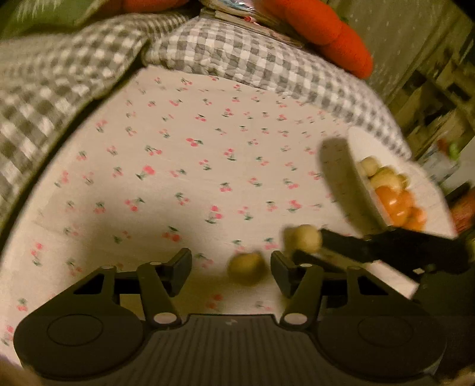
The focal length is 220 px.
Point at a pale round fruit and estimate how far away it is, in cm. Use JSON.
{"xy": [246, 268], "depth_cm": 15.3}
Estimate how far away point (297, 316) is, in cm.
6.1
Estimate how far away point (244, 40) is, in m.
0.30
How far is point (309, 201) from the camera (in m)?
0.23
